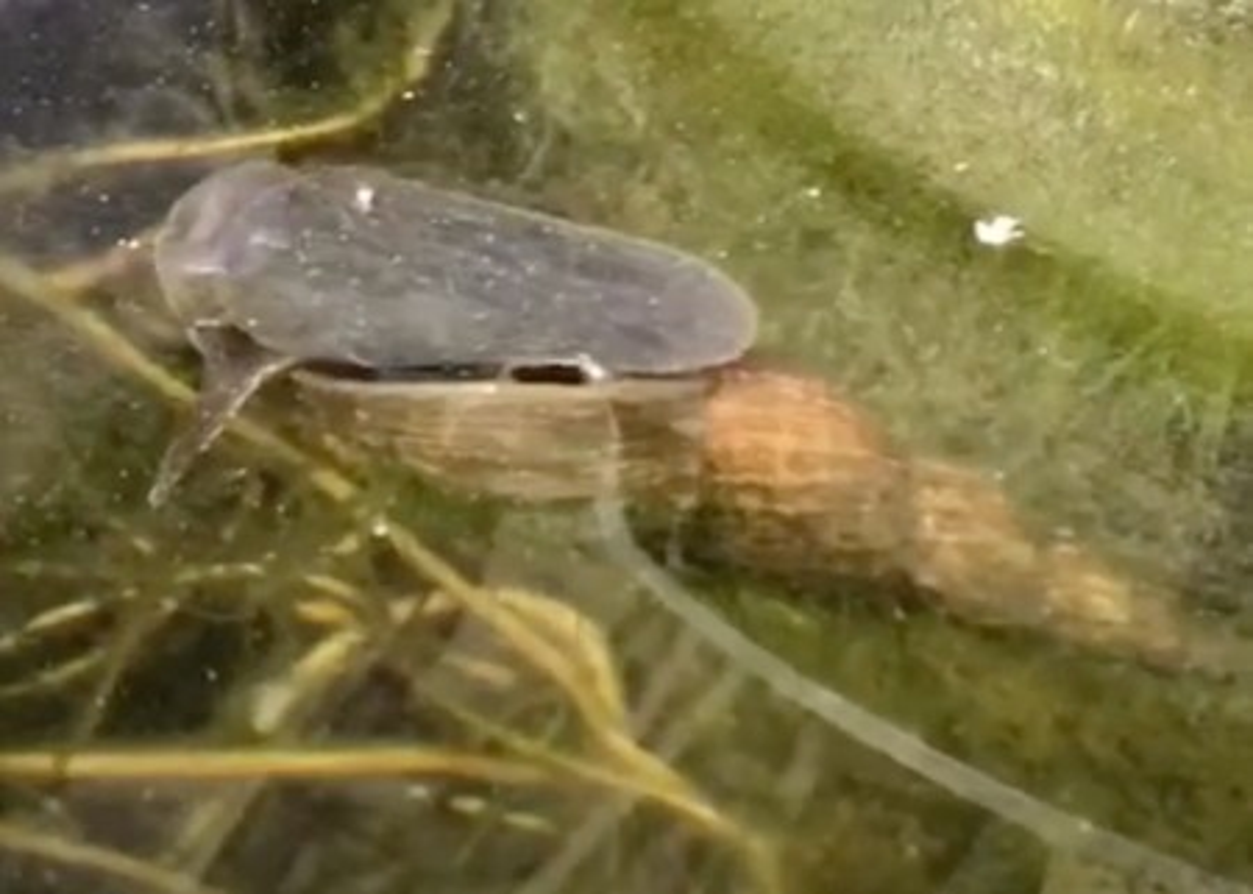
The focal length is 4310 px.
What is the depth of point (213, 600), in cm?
15.5
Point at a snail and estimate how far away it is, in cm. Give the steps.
Pixel: (569, 363)
Endpoints: (168, 229), (1179, 614)
Apparent span = √((1179 - 168)² + (614 - 229)²) = 1082 px
Actual span ≈ 4.0 cm
Distance = focal length × actual span / apparent span = 4310 × 4.0 / 1082 = 15.9 cm
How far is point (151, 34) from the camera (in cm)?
17.0
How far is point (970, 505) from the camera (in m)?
0.161
